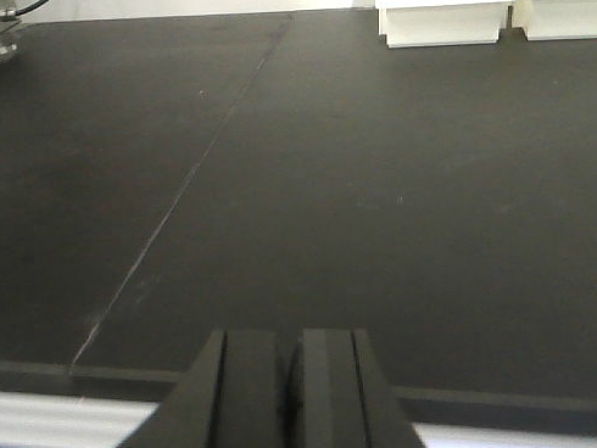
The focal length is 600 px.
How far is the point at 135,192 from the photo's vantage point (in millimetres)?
484

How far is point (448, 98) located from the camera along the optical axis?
23.13 inches

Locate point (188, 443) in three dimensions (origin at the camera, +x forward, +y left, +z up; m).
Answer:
(0.079, 0.014, -0.029)

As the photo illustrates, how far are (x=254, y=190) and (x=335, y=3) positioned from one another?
571mm

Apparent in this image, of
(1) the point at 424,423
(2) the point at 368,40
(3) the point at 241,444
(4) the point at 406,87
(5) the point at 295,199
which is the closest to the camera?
(3) the point at 241,444

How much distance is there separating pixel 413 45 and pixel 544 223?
0.399m

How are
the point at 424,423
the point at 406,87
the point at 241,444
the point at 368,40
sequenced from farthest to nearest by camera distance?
the point at 368,40
the point at 406,87
the point at 424,423
the point at 241,444

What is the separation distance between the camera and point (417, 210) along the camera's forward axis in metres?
0.422

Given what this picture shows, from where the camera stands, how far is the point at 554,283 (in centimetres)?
34.4

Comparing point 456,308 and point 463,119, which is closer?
point 456,308

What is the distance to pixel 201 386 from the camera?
95mm

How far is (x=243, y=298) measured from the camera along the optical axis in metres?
0.359

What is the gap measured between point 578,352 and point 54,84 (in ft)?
2.174

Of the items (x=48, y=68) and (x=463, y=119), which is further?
(x=48, y=68)

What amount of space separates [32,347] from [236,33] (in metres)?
0.628

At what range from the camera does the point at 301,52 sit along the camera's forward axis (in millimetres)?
760

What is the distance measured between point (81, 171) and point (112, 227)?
11.2cm

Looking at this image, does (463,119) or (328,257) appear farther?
(463,119)

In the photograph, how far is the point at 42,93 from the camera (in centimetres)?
71.6

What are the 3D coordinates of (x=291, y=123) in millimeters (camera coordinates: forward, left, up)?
(574, 6, 96)

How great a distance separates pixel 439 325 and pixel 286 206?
160 mm

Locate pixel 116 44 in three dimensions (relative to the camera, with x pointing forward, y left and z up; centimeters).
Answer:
(87.1, 26.4, 26.1)

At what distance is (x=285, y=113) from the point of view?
1.947 feet
